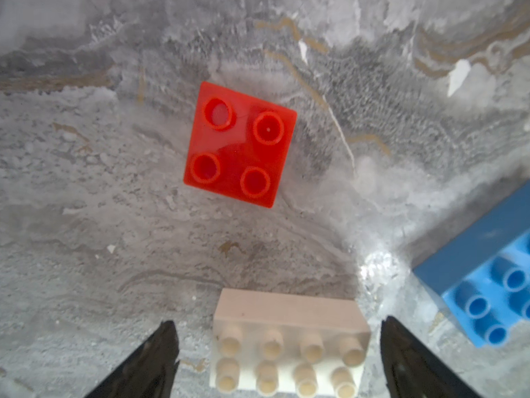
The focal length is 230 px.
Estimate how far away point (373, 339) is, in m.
0.118
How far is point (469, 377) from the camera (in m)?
0.126
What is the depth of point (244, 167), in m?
0.079
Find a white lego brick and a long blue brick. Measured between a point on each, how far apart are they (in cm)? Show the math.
White lego brick: at (291, 343), depth ≈ 9.4 cm
Long blue brick: at (526, 256), depth ≈ 9.1 cm
Gap in the image plane ≈ 9.9 cm
Depth gap = 9.4 - 9.1 = 0.3 cm
Straight-line distance = sqrt(gap in the image plane^2 + depth gap^2) = sqrt(9.9^2 + 0.3^2) = 9.9 cm
